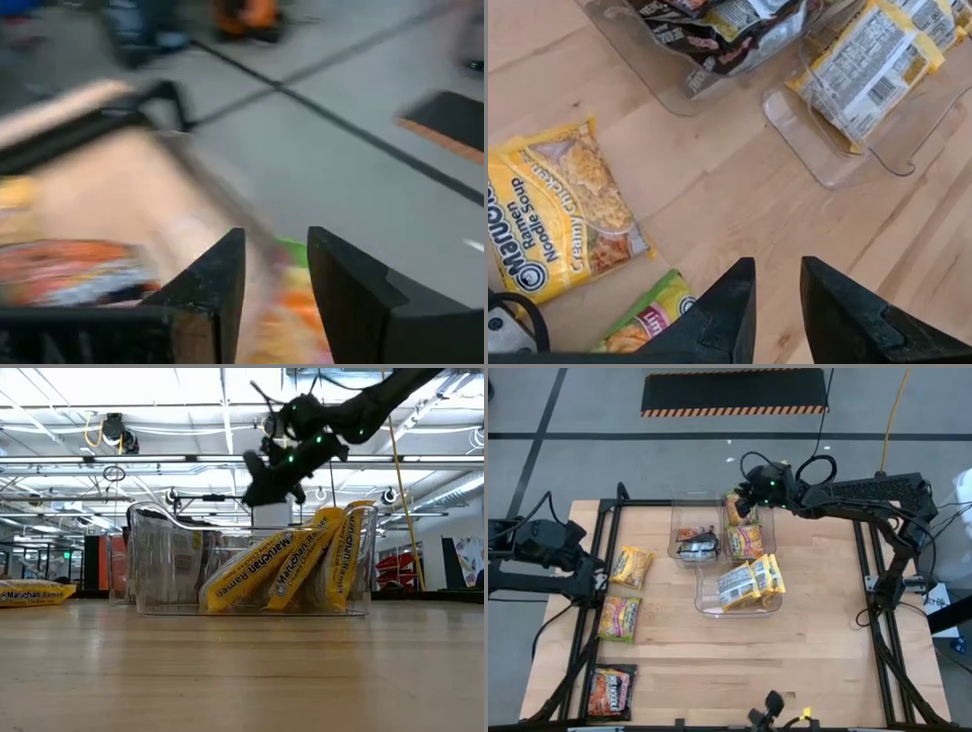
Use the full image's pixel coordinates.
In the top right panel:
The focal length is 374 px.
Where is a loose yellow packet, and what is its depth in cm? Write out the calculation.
Location: (550, 212)
Edge pixels: (518, 137), (583, 283)
Apparent size = √((583 - 518)² + (283 - 137)²) = 160 px
Real size ≈ 12.7 cm
Distance = focal length · real size / apparent size = 374 · 12.7 / 160 = 29.7 cm
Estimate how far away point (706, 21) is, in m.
0.309
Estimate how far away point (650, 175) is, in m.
0.358
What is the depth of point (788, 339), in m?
0.385
